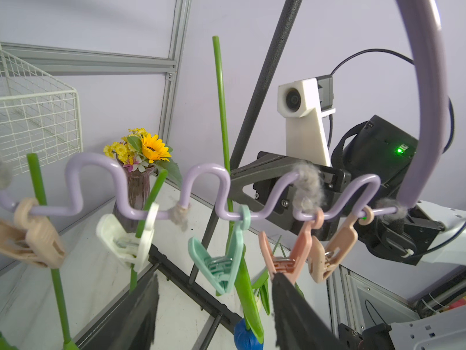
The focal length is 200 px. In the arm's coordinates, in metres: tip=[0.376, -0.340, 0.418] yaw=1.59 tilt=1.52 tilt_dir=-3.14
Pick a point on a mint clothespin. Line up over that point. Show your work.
Mint clothespin: at (222, 260)
Where the gripper would land: below the image
Error right in the image ≈ 0.009 m
Error up in the image ≈ 0.029 m
Image right, in the arm's axes = (cos(yaw), sin(yaw)) = (cos(1.59), sin(1.59)) = (-0.019, 1.000)
Image up, in the arm's axes = (-sin(yaw), cos(yaw)) = (-1.000, -0.019)
Move = error right × image right + error up × image up = 0.009 × (-0.019, 1.000) + 0.029 × (-1.000, -0.019) = (-0.029, 0.008) m
New position = tip + move = (0.376, -0.340) + (-0.029, 0.008) = (0.347, -0.332) m
Length of the move = √((-0.029)² + 0.008²) = 0.030 m
Already lined up (within 0.02 m)? 0.030 ≥ 0.02, so no
